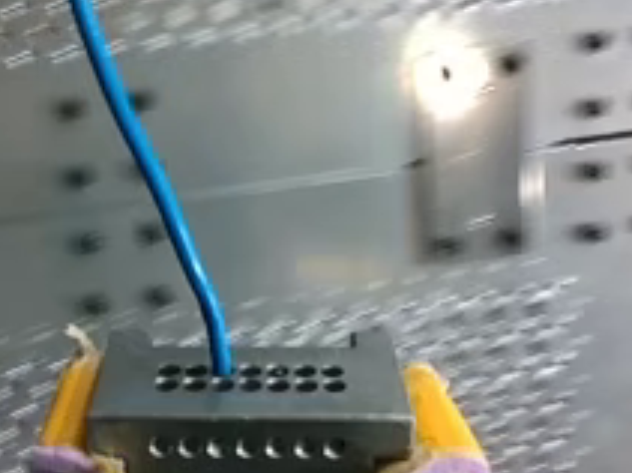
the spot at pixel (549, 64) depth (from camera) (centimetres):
43.3
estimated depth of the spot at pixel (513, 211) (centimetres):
43.8
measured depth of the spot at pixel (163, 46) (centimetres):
39.8
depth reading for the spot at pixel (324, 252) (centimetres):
43.1
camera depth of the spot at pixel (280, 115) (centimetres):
41.4
